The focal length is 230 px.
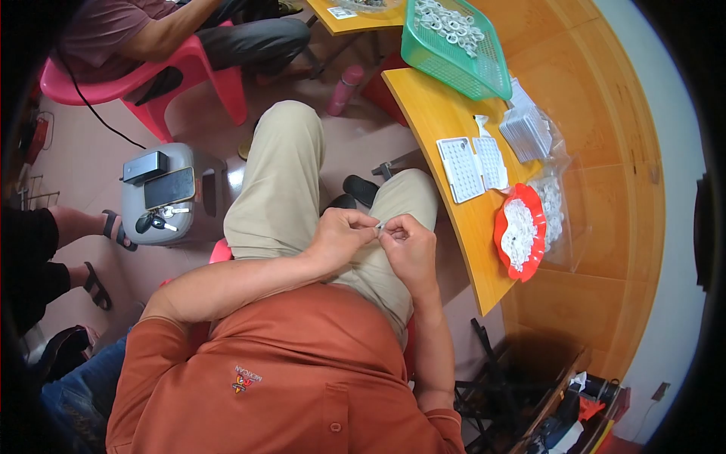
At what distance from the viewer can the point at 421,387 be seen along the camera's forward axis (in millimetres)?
354

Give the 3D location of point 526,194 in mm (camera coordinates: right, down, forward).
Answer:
(437, -95, 479)

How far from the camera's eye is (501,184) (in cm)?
48.5

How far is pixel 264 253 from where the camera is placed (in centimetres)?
35.1

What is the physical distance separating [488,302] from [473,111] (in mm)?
478

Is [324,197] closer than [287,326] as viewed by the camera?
No

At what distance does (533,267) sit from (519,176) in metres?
0.262

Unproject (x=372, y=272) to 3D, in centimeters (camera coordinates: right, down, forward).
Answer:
(3.0, 8.2, 45.4)

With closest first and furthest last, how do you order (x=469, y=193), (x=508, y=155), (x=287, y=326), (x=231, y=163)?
1. (x=287, y=326)
2. (x=469, y=193)
3. (x=508, y=155)
4. (x=231, y=163)

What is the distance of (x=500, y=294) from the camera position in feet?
1.643

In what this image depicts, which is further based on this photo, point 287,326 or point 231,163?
point 231,163

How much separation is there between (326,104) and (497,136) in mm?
695

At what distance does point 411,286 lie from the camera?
13.00 inches

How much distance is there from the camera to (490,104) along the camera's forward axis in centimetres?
49.9

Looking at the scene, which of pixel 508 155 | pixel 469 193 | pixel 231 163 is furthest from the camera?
pixel 231 163

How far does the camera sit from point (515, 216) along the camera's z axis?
0.484m

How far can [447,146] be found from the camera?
42.2 centimetres

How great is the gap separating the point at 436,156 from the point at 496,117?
30.1 centimetres

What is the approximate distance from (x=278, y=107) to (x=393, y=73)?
244 mm

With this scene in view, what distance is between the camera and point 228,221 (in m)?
0.333

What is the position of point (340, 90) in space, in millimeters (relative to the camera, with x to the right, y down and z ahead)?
(-59, -475, 683)

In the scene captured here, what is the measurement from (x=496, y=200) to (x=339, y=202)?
56.5cm
